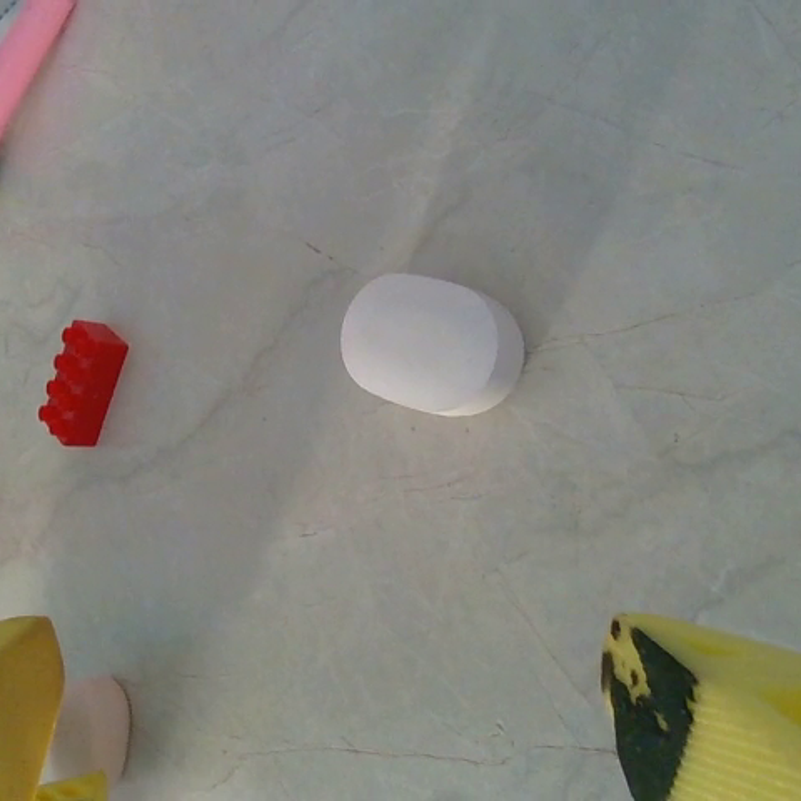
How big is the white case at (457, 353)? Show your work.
Real size: about 6.1 cm
Opposite edges: (344, 316), (519, 374)
Size in the image = sqrt((519 - 344)^2 + (374 - 316)^2) = 184 px
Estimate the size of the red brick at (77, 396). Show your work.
Real size: about 7.0 cm
Opposite edges: (63, 444), (100, 323)
Size in the image = sqrt((100 - 63)^2 + (444 - 323)^2) = 127 px
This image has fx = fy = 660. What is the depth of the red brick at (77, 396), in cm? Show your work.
Depth = focal length * real size / size in the image = 660 * 7.0 / 127 = 36.4 cm
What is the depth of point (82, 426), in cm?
36.1
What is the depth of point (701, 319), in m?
0.173
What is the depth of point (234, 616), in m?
0.287
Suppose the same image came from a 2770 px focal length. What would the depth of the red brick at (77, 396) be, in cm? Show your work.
Depth = focal length * real size / size in the image = 2770 * 7.0 / 127 = 152.7 cm
